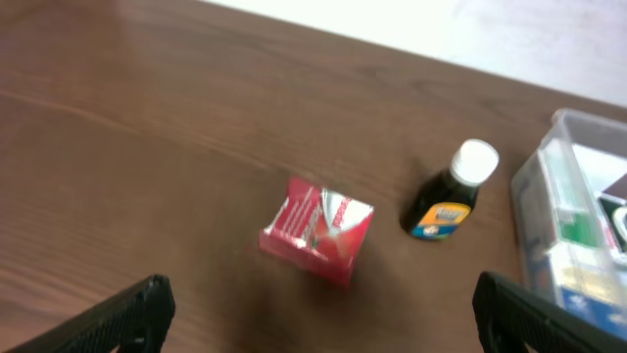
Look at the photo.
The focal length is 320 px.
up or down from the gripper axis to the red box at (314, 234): down
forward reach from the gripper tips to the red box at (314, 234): 0.150m
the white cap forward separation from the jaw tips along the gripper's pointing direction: 0.151m
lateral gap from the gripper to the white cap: 0.122m to the right
